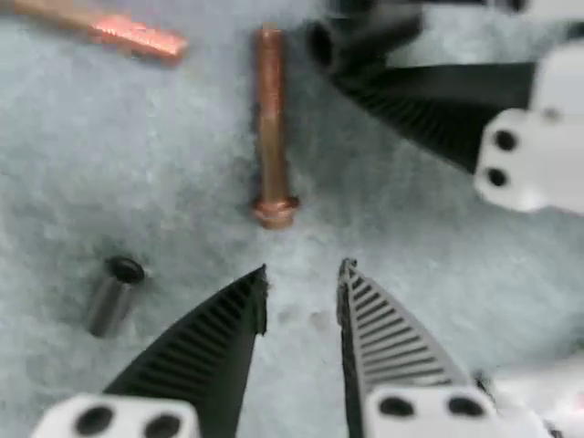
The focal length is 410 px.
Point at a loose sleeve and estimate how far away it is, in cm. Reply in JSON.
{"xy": [114, 292], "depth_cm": 18.6}
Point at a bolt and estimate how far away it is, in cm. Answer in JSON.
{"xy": [269, 119], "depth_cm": 15.7}
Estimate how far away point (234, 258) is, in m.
0.193
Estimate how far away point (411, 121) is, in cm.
12.3
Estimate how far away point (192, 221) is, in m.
0.181
